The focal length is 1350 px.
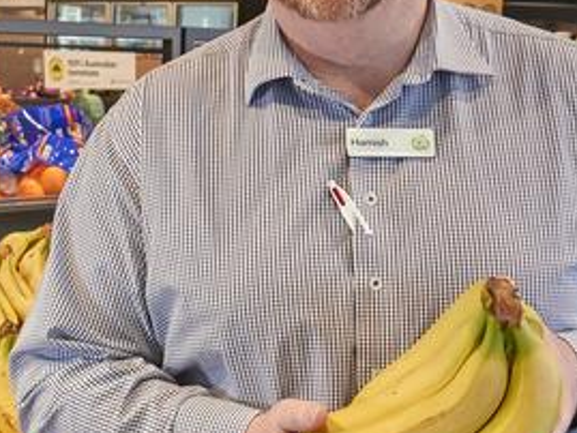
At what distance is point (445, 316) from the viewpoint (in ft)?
4.55

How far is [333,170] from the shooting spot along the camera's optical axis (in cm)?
152

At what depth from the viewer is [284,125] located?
1553mm

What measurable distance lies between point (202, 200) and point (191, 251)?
6 cm

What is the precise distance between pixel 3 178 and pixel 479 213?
2229 mm

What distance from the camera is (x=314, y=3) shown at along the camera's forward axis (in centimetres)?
147

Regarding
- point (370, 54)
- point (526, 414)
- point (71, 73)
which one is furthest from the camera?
point (71, 73)

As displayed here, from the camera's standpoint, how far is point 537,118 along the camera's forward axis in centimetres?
156

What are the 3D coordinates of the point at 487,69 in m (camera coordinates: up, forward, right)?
(0.17, 1.58, 0.23)

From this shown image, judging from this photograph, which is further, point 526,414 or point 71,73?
point 71,73

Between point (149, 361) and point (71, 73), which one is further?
point (71, 73)

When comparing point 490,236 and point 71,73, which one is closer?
point 490,236

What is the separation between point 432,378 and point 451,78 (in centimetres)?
39

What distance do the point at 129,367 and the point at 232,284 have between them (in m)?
0.15

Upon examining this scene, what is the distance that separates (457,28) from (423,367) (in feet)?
1.47

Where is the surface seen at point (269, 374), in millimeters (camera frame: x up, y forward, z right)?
(-174, 1487, -21)

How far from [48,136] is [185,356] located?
7.68 feet

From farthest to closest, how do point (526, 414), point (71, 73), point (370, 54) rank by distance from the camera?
point (71, 73), point (370, 54), point (526, 414)

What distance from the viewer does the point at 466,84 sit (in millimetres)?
1576

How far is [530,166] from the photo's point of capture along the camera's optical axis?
5.03 feet

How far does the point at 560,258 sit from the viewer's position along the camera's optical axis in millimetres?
1518

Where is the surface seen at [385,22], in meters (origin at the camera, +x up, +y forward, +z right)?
(0.22, 1.53, 0.11)

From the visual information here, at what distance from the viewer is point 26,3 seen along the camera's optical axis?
14.2 metres
